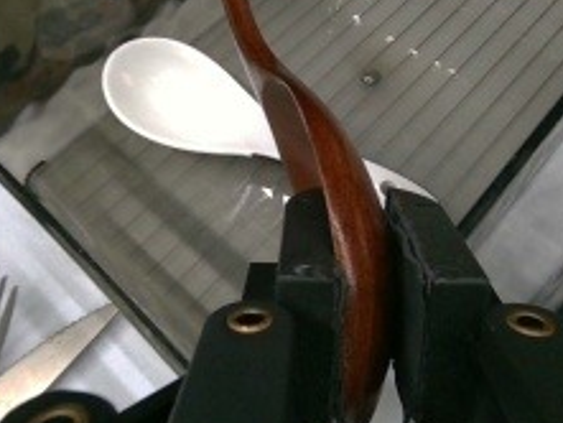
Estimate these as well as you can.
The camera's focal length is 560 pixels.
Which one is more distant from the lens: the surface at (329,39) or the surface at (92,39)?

surface at (329,39)

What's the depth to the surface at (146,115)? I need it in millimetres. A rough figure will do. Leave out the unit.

208

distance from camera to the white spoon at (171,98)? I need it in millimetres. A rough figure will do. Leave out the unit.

212

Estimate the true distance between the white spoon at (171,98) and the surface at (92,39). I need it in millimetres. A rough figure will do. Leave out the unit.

37

